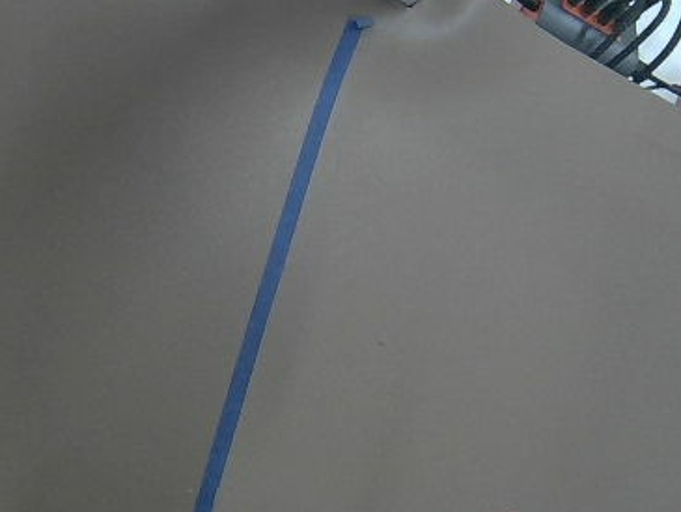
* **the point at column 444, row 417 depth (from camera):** 497 millimeters
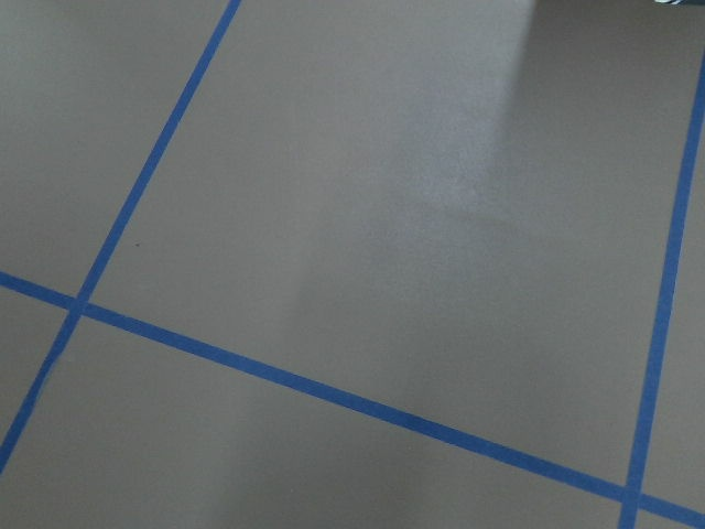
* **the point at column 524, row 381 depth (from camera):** 348 millimeters
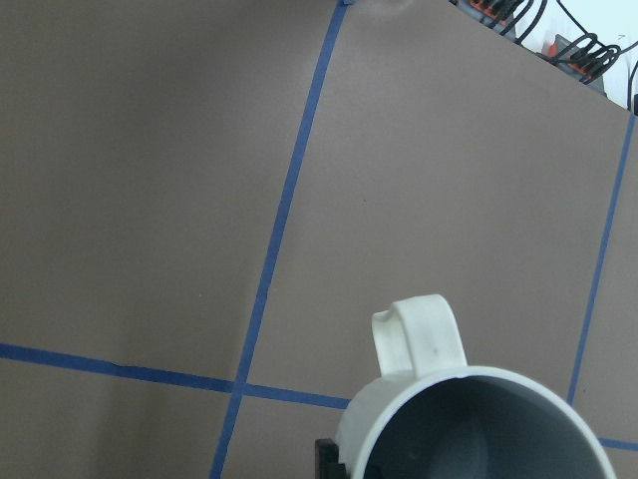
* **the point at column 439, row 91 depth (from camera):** 458 millimeters
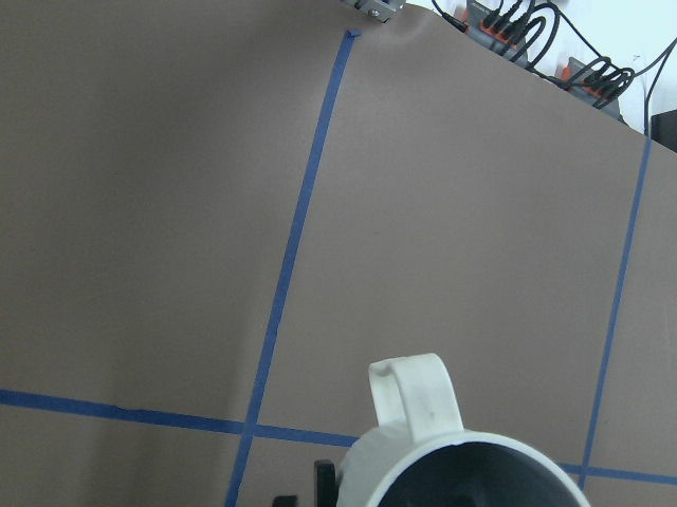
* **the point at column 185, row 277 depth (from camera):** 379 millimeters
